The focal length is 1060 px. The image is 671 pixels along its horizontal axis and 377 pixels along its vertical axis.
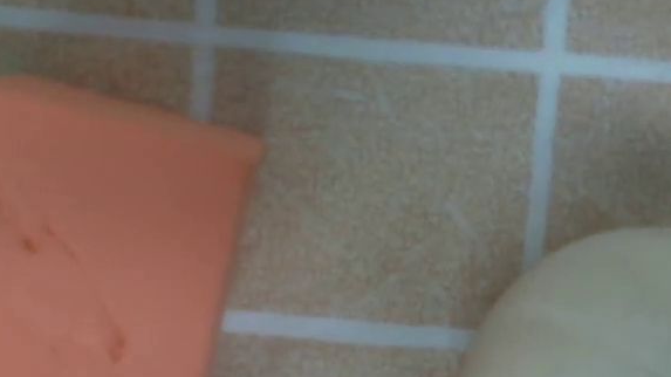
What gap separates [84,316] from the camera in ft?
0.397

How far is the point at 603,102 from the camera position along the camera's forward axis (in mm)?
159

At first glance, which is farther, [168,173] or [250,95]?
[250,95]

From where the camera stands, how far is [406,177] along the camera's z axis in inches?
6.23

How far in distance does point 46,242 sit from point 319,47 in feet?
0.179

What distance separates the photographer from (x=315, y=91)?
157 mm

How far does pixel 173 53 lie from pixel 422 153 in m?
0.039

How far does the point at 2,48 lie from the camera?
154 mm

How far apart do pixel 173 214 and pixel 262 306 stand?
0.041 meters

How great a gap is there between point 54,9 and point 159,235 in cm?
5.0

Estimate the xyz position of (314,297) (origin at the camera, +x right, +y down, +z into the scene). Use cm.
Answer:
(-0.3, 1.6, 15.9)

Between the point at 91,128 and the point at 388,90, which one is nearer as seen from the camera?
the point at 91,128

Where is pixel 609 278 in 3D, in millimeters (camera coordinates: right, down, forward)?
(33, 11, 130)

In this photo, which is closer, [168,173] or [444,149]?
[168,173]

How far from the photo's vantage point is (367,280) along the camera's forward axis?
15.9 centimetres

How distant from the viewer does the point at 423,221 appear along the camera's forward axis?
6.25 inches

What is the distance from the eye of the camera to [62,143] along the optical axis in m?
0.119

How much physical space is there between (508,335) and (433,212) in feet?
0.104

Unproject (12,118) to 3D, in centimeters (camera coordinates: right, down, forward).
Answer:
(-3.6, -0.8, 11.9)

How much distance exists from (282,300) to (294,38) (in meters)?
0.039

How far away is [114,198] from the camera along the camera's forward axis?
0.394ft
